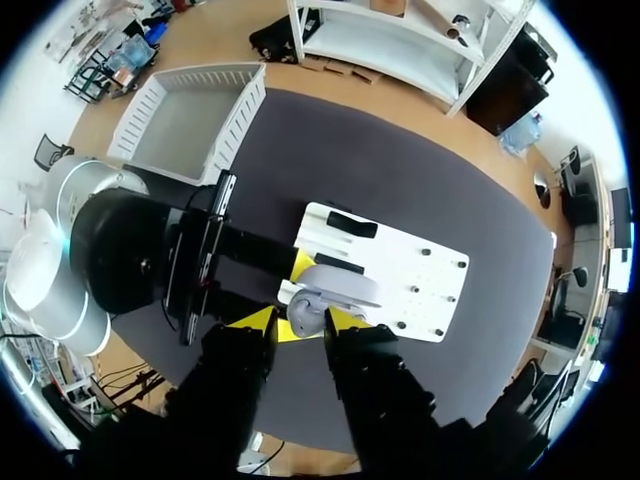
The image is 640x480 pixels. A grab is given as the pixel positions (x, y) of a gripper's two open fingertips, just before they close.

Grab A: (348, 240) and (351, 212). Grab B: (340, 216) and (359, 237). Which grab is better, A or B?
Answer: A

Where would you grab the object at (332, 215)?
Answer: [[345, 240], [353, 213]]

